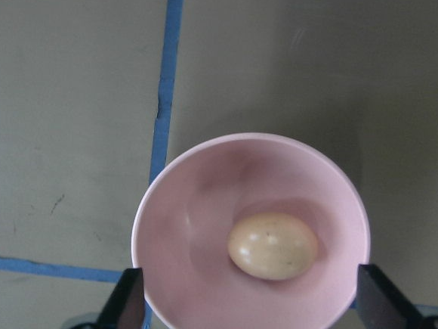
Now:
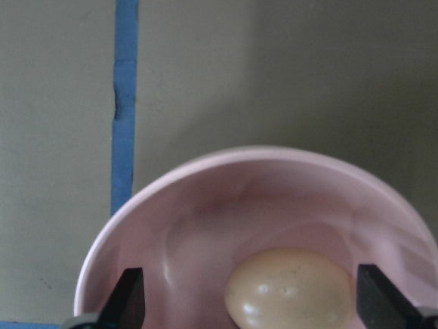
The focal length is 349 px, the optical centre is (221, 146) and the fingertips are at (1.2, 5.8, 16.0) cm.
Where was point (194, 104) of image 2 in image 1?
[211, 110]
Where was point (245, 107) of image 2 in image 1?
[245, 114]
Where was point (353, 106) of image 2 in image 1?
[319, 115]
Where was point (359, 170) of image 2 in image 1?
[319, 153]
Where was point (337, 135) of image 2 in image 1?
[309, 135]
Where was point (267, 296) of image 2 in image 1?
[256, 241]
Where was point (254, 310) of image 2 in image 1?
[247, 252]
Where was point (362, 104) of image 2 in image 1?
[325, 115]
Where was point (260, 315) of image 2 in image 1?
[251, 255]
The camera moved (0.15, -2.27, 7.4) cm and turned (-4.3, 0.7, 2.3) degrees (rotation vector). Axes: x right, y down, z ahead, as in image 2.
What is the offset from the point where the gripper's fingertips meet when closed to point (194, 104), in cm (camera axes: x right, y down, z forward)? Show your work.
In image 1: (211, 110)
Lens distortion: small
Without the rotation = (211, 110) rotated by (4.3, -0.7, -2.3) degrees = (205, 84)
Shift in y = 84 - 104 = -20 px
Pixels from centre = 84 - 146 = -62 px
Depth = (focal length * move down - pixels from centre * move ahead) / shift = (349 * (-2.27) - (-62) * 7.4) / (-20) = (-792.23 - (-458.8)) / (-20) = -333.43 / (-20) = 16.7 cm
Right of the camera = (x - centre x) * depth / focal length = (194 - 221) * 16.7 / 349 = -1.3 cm
Down from the camera = (y - centre y) * depth / focal length = (104 - 146) * 16.7 / 349 = -2.0 cm
Offset = (right, down, depth) - fingertips = (-1.3, -2.0, 16.7) - (1.2, 5.8, 16.0) = (-2.5, -7.8, 0.7) cm
Between the fingers? no
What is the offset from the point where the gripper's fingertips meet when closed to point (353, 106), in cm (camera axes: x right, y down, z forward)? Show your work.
In image 1: (319, 115)
Lens distortion: small
Without the rotation = (319, 115) rotated by (4.3, -0.7, -2.3) degrees = (314, 85)
Shift in x = 314 - 353 = -39 px
Pixels from centre = 314 - 221 = 93 px
Depth = (focal length * move right - pixels from centre * move ahead) / shift = (349 * 0.15 - 93 * 7.4) / (-39) = (52.35 - 688.2) / (-39) = -635.85 / (-39) = 16.3 cm
Right of the camera = (x - centre x) * depth / focal length = (353 - 221) * 16.3 / 349 = 6.2 cm
Down from the camera = (y - centre y) * depth / focal length = (106 - 146) * 16.3 / 349 = -1.9 cm
Offset = (right, down, depth) - fingertips = (6.2, -1.9, 16.3) - (1.2, 5.8, 16.0) = (5.0, -7.7, 0.3) cm
Between the fingers? no
